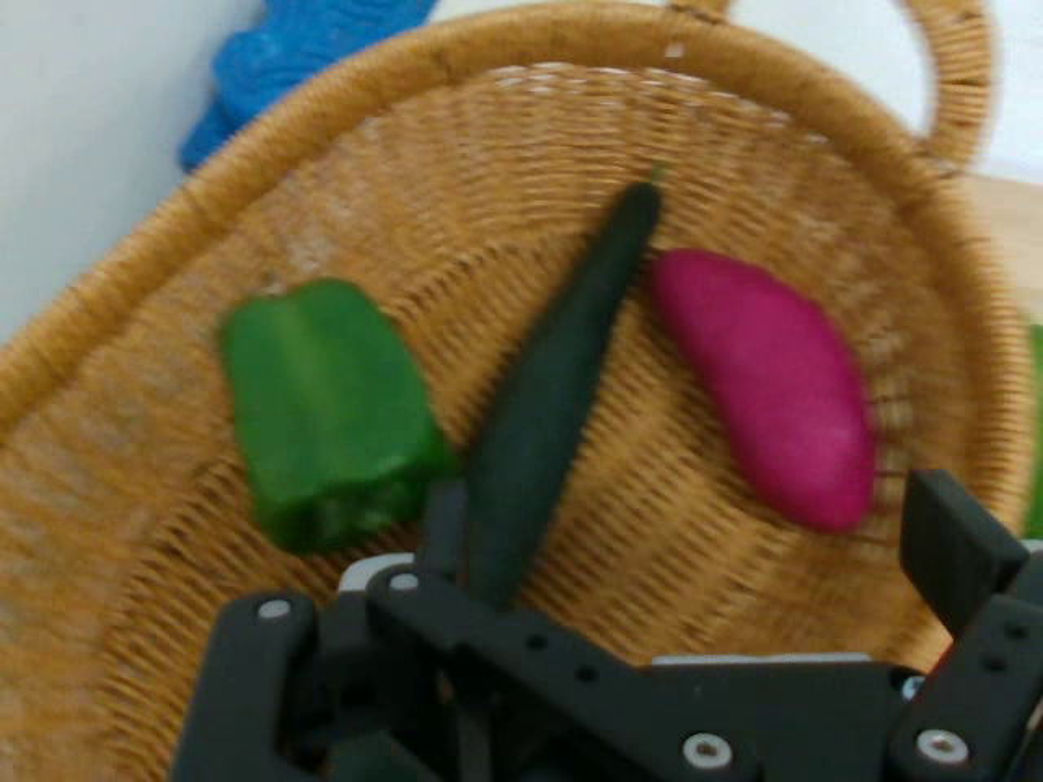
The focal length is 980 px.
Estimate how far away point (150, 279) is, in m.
0.321
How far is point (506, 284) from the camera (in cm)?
37.3
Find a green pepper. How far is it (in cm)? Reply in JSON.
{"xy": [325, 408], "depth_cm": 29.0}
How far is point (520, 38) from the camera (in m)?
0.335
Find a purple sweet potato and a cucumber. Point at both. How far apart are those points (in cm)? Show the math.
Purple sweet potato: at (766, 383), depth ≈ 30.2 cm
Cucumber: at (546, 408), depth ≈ 31.4 cm
Offset across the image ≈ 6.7 cm
Depth offset = 31.4 − 30.2 = 1.2 cm
Total distance = √(offset across the image² + depth offset²) = √(6.7² + 1.2²) = 6.8 cm
